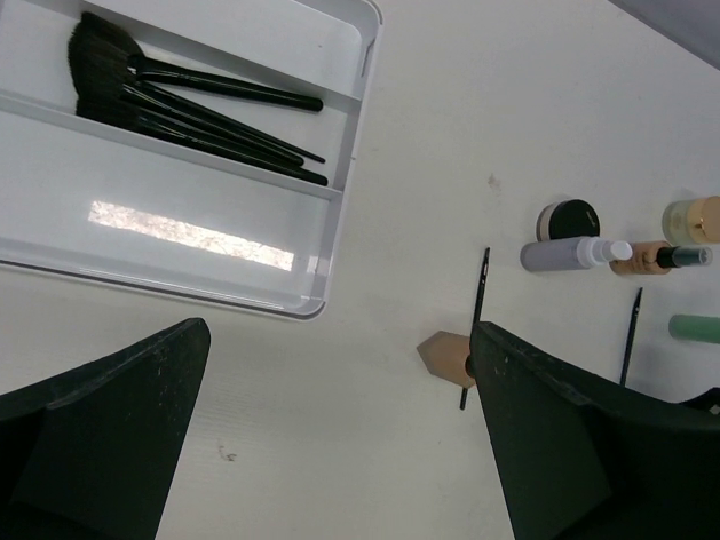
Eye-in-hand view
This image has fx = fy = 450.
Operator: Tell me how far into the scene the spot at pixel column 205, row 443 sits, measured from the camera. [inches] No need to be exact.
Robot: 14 in
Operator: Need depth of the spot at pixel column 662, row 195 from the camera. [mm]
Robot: 544 mm
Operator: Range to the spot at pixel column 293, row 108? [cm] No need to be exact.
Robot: 38 cm
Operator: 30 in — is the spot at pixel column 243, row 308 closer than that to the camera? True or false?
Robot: True
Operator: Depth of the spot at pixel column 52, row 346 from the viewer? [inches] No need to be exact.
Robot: 12 in
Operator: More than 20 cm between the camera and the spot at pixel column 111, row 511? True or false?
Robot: False
